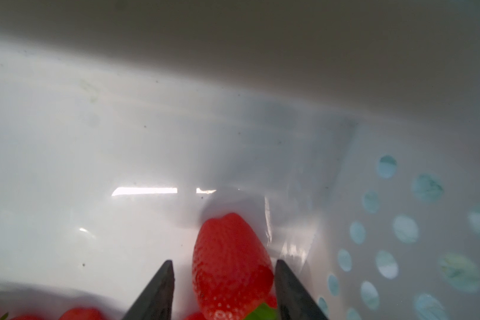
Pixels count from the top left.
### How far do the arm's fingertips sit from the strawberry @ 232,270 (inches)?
about 0.6 in

